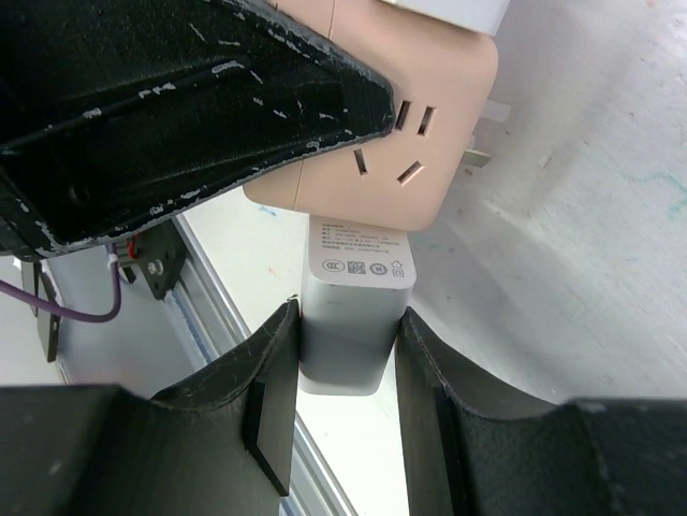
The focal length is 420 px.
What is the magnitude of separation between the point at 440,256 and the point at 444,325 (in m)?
0.030

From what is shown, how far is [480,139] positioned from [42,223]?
13.8 centimetres

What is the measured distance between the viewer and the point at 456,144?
11.5 cm

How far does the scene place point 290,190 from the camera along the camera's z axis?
0.117 metres

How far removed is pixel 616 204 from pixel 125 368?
0.519m

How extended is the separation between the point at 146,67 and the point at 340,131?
0.042 metres

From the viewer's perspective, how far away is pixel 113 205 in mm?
92

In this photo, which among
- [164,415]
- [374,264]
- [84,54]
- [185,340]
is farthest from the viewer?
[185,340]

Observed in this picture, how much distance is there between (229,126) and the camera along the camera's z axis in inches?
3.55

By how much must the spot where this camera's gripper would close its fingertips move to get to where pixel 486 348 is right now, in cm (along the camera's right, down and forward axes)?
(5.6, 1.6, 2.2)

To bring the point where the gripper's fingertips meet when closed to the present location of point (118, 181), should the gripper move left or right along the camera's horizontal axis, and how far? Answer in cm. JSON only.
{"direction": "left", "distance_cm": 4.9}

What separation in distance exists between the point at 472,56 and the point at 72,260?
24.40 inches

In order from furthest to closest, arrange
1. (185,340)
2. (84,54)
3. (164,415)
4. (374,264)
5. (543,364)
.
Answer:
(185,340)
(543,364)
(374,264)
(84,54)
(164,415)

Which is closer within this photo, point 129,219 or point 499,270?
point 129,219

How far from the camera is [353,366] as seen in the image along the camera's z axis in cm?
14.3

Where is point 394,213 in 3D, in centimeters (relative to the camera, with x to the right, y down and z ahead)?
(1.3, -1.5, 12.6)

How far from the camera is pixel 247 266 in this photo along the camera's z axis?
283 millimetres

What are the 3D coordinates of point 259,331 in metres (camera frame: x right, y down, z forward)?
(-0.026, 0.019, 0.119)

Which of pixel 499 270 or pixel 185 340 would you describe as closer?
pixel 499 270

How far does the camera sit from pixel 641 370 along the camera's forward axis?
0.443 ft

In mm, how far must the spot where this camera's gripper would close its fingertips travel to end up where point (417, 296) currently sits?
52

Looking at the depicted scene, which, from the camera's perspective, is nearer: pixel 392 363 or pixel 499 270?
pixel 392 363

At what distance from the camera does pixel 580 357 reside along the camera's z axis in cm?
14.7

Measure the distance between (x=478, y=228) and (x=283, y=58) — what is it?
10.5 centimetres

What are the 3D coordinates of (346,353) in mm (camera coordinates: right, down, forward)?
(-2, 29, 139)

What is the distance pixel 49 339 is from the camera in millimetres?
675

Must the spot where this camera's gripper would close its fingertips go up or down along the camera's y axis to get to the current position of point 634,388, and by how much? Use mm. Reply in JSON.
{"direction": "down", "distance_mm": 23}
